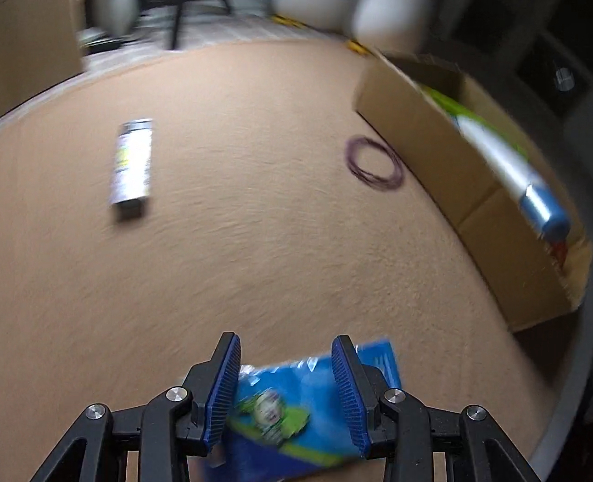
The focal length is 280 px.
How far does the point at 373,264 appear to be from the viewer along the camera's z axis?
0.165 meters

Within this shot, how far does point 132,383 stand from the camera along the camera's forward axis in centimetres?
10.3

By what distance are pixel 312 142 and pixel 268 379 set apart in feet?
0.548

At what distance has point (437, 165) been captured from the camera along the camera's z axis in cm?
20.5

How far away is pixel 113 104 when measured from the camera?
191 millimetres

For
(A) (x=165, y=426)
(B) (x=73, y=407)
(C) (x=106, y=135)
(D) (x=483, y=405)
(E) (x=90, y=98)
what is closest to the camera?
(A) (x=165, y=426)

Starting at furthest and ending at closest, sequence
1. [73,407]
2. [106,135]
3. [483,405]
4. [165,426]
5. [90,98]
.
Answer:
[90,98], [106,135], [483,405], [73,407], [165,426]

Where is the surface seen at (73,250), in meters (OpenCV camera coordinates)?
(-0.127, 0.002, 0.125)

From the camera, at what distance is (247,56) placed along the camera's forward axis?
0.268 m

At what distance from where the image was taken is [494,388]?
0.140 metres

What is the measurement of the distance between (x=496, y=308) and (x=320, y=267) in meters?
0.147

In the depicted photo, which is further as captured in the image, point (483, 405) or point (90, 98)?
point (90, 98)

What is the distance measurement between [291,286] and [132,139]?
15.1 centimetres

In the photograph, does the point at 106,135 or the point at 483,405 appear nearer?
the point at 483,405

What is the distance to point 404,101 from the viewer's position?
0.675 feet

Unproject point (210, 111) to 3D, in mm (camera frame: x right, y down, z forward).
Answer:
(-67, -105, 203)

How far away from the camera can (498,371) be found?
147 millimetres

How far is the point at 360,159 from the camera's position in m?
0.210

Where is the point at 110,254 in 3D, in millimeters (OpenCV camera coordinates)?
(-101, 5, 131)

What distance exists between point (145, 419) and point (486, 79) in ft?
3.099

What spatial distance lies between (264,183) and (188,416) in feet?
0.463

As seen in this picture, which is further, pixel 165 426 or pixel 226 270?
pixel 226 270

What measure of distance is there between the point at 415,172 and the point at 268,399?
0.691 ft
